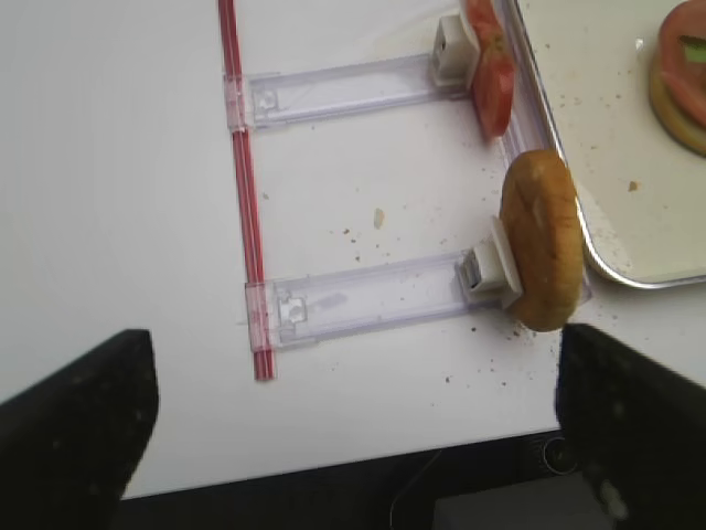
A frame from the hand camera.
**Question:** Q: how far are the fingertips from the tomato slice at (x=493, y=82)? A rough figure will do.
**Answer:** The tomato slice at (x=493, y=82) is 22 centimetres away.

